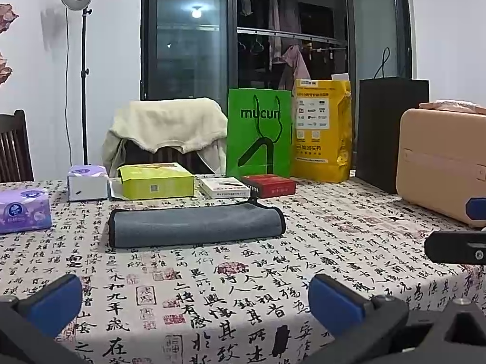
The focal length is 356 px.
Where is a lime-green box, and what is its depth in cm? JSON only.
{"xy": [157, 181], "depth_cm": 85.3}
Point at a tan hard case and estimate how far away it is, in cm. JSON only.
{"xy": [457, 165], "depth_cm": 61.4}
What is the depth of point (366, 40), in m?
2.651
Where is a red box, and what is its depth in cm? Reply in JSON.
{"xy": [268, 185], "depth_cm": 86.7}
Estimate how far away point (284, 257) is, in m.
0.524
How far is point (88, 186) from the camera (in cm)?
82.7
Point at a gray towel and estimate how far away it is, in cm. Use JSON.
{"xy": [195, 226], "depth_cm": 58.2}
